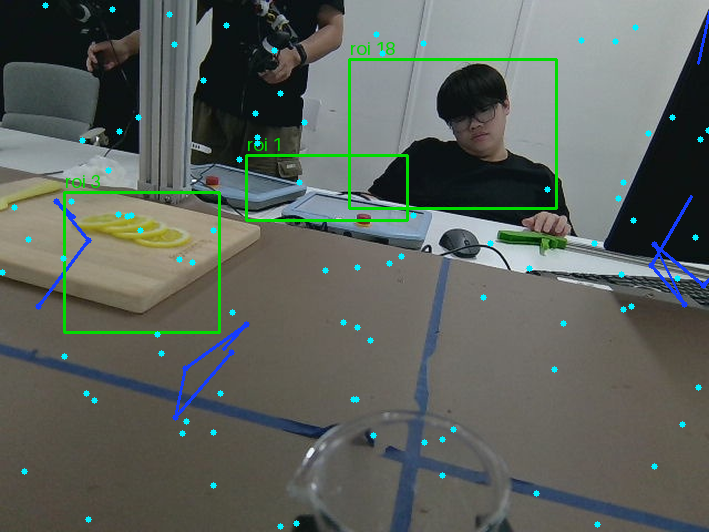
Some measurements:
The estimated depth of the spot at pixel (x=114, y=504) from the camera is 9.9 inches.
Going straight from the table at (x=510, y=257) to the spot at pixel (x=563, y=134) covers 62.1 inches.
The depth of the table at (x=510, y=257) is 42.2 inches.
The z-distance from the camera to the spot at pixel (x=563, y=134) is 93.9 inches.
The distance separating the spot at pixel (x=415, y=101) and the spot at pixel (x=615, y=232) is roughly 75.3 inches.
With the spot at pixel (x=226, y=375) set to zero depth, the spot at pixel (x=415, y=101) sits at 82.0 inches.
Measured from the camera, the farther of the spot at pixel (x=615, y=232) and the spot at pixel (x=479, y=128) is the spot at pixel (x=479, y=128).
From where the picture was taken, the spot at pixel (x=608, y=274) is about 41.3 inches away.
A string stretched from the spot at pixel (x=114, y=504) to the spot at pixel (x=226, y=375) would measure 4.8 inches.
